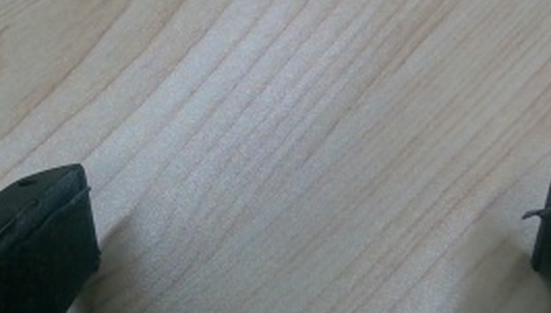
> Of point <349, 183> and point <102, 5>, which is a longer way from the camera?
point <102, 5>
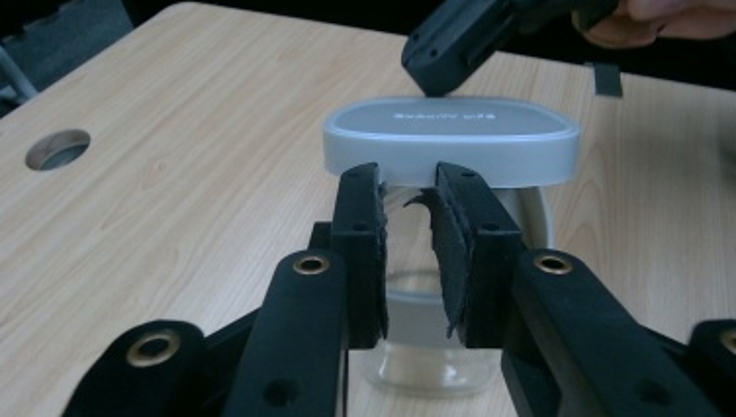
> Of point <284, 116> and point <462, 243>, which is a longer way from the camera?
point <284, 116>
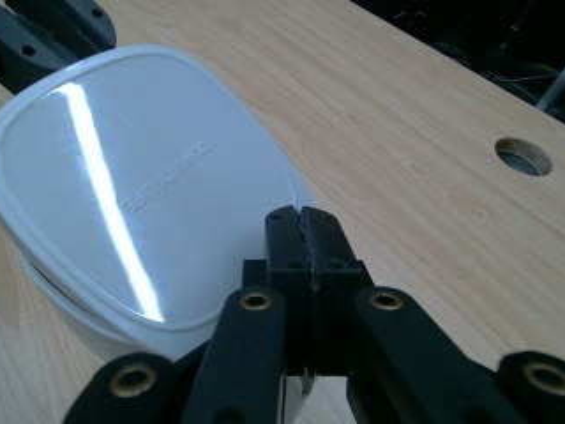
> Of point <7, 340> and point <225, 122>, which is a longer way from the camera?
point <7, 340>
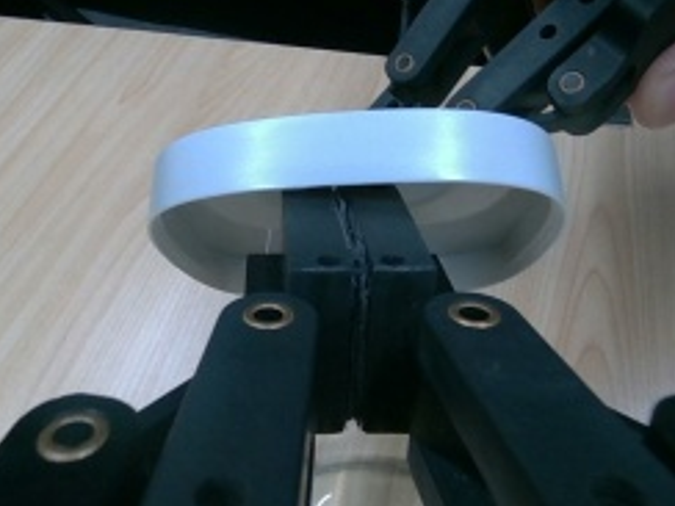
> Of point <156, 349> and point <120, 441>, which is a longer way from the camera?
point <156, 349>
